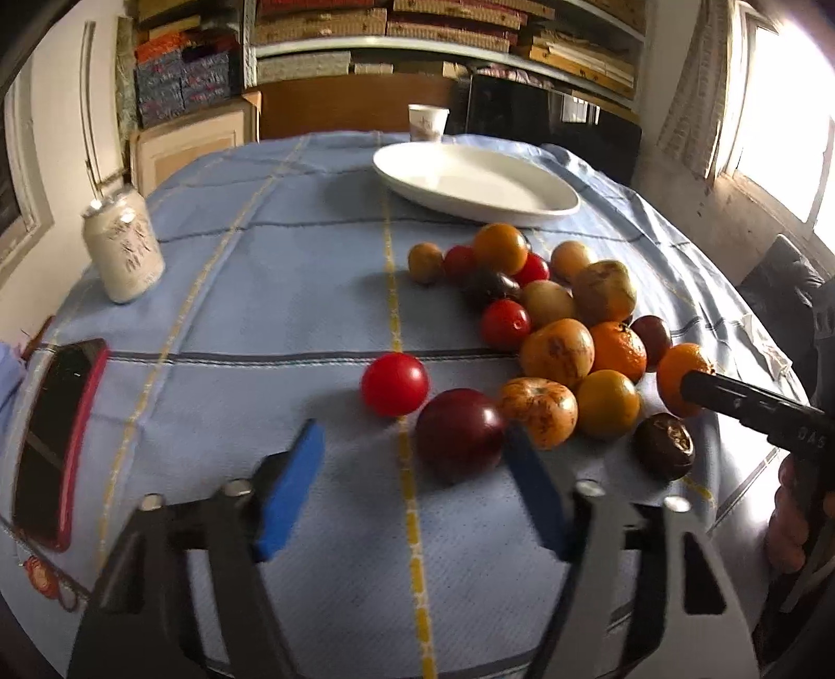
Operator: Which way along the image's horizontal axis does the orange at (685, 356) need to go to meet the paper cup at (427, 121)? Reply with left or right.
Robot: left
Operator: Which side of the image would the orange at (685, 356) move toward on its way to the white plate at (479, 185), the left or the right?
Robot: left
Operator: In screen terms, is the paper cup at (427, 121) up or down from the dark fruit at (459, 430)?
Robot: up
Operator: Compared with the orange at (685, 356), is the white plate at (479, 185) farther from the camera or closer to it?
Robot: farther
Operator: To reach the paper cup at (427, 121), which is stationary, would the dark fruit at (459, 430) move closer to the camera or farther from the camera?
Robot: farther
Operator: As the image shows it, is the orange at (685, 356) left or right of the dark fruit at (459, 430)?
Robot: right
Operator: For reaching the paper cup at (427, 121), does the orange at (685, 356) go up or down in the picture?
Robot: up
